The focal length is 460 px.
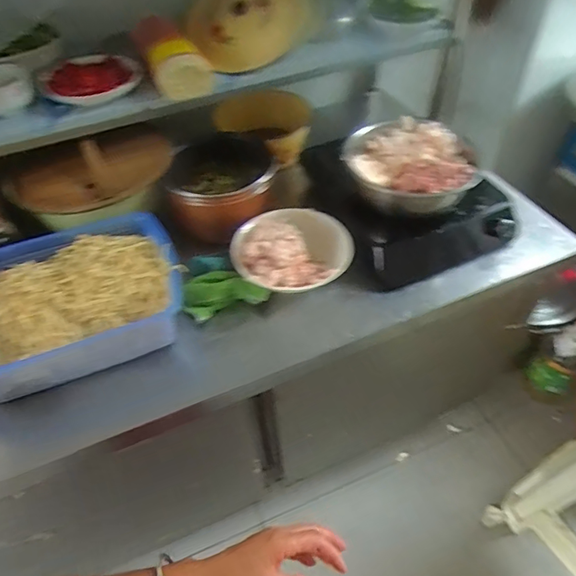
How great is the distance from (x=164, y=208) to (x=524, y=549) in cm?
131.4

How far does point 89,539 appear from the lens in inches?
36.25

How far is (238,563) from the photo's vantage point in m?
0.452

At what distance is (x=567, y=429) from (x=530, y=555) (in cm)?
47.5

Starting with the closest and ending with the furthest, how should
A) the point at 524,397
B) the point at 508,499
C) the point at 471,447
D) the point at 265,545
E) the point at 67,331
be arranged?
the point at 265,545 → the point at 67,331 → the point at 508,499 → the point at 471,447 → the point at 524,397

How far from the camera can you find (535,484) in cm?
123.0

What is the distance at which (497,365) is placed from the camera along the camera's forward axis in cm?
132.6

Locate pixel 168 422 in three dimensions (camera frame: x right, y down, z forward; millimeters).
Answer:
(-199, 224, 768)

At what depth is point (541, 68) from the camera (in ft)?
4.866

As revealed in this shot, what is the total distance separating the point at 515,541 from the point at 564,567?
12.4 centimetres

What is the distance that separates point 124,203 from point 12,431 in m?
0.445

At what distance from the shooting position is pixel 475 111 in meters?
1.663

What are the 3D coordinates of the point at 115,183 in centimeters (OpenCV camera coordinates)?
(-34.3, -20.8, 91.6)

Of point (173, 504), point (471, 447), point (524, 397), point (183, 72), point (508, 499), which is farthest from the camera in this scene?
point (524, 397)

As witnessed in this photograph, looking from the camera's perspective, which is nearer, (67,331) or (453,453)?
(67,331)

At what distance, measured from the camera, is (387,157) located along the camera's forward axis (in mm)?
964

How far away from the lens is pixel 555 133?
1.567 meters

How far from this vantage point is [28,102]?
36.56 inches

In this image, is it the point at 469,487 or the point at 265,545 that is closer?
the point at 265,545

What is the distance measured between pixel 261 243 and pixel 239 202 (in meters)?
0.137

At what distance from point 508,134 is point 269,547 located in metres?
1.660

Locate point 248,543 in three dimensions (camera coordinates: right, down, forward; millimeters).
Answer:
(-40, 258, 466)

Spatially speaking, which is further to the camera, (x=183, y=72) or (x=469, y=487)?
(x=469, y=487)
